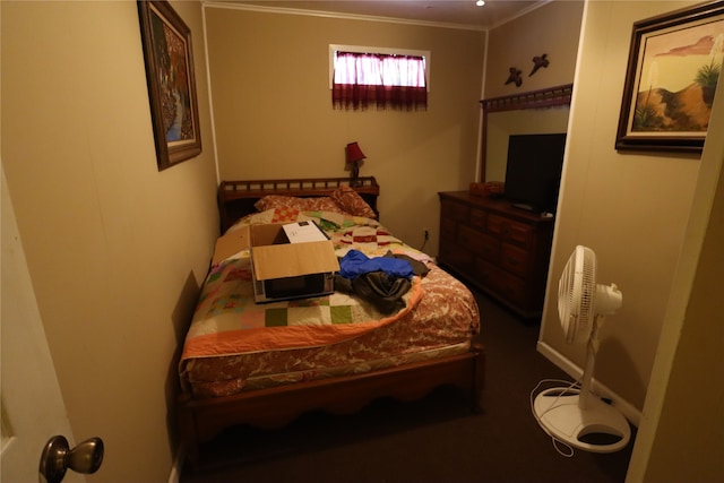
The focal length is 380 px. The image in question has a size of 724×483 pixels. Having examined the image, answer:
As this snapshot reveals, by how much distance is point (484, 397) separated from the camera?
2279 mm

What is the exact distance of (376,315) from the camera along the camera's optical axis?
1.90m

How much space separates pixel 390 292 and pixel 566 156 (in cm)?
146

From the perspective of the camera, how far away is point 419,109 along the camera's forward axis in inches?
161

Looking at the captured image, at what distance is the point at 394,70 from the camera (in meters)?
3.90

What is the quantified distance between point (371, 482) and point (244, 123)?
10.5ft

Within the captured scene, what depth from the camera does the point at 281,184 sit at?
387cm

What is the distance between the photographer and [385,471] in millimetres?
1787

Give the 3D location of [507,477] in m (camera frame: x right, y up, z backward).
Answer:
(0.67, -1.09, -1.75)

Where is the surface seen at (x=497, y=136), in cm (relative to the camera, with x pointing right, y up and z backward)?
(146, 114, -411)

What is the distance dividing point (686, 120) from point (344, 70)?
2863 millimetres

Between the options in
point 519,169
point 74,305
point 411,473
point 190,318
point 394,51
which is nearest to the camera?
point 74,305

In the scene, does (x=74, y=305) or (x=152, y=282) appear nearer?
(x=74, y=305)

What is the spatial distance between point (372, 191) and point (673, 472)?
3.37 meters

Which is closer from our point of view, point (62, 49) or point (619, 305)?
point (62, 49)

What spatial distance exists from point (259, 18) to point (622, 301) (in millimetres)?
3635

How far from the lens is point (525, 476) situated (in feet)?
5.76

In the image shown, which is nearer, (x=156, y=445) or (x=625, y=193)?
(x=156, y=445)

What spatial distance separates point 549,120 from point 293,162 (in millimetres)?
2413

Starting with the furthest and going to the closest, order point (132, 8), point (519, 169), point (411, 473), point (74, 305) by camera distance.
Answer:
1. point (519, 169)
2. point (411, 473)
3. point (132, 8)
4. point (74, 305)

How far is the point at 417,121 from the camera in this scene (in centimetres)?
412

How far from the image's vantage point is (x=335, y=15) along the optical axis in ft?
11.9

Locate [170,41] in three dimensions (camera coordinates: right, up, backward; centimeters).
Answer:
(-103, 108, -205)
